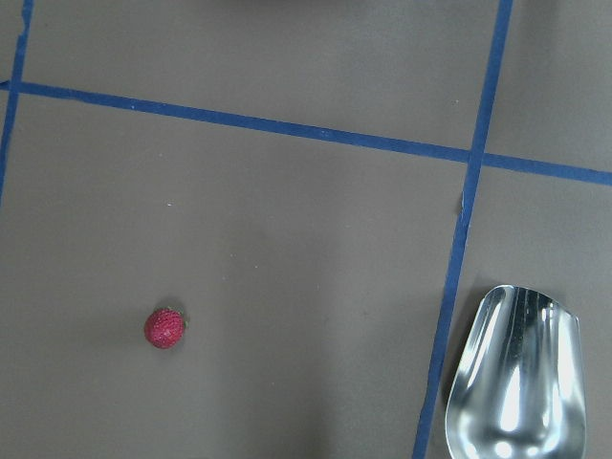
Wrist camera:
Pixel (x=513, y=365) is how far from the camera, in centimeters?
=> around 33.1 cm
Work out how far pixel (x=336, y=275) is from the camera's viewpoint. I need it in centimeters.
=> around 36.0 cm
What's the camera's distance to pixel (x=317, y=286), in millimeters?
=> around 362 mm
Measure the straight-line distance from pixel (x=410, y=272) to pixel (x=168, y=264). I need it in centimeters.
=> around 20.2 cm
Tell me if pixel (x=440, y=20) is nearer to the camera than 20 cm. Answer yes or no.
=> no
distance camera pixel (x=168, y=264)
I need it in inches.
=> around 14.8 in
